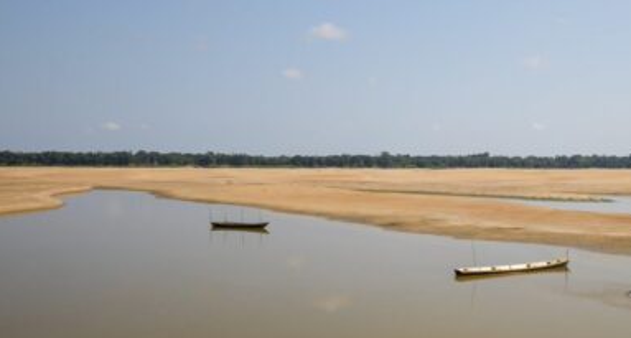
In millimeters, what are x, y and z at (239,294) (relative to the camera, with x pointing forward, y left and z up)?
(23820, 2462, -4536)

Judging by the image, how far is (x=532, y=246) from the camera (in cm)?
3276

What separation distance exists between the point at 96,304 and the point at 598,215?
33.6 m

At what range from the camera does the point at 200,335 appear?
18.6m

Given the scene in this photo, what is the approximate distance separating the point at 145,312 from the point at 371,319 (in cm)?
708

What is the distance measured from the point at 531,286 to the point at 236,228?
73.1 feet

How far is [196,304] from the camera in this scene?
22498mm

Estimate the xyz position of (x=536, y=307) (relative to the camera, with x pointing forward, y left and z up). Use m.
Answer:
(20.27, -7.46, -4.72)

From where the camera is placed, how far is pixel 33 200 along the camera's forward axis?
62469 mm

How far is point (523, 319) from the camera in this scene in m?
19.0

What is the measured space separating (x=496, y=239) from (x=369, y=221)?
37.0 ft

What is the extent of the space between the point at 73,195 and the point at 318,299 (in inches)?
2250

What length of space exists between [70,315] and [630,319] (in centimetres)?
1739

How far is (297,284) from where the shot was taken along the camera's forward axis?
82.5 feet

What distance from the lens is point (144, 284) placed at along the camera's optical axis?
2604 centimetres

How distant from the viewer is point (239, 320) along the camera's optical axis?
20095 millimetres

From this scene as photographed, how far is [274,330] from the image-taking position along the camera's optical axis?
1880cm

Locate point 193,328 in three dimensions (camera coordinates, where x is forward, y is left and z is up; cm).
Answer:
(1936, 326, -463)
